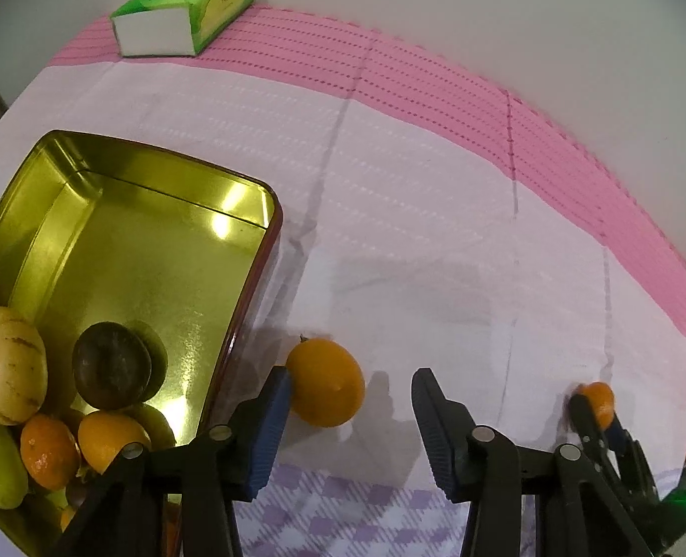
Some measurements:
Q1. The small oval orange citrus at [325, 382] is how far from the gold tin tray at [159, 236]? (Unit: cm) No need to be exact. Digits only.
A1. 12

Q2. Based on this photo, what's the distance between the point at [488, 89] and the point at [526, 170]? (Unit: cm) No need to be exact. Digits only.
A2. 11

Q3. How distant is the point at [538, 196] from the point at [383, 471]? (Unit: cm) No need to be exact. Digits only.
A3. 26

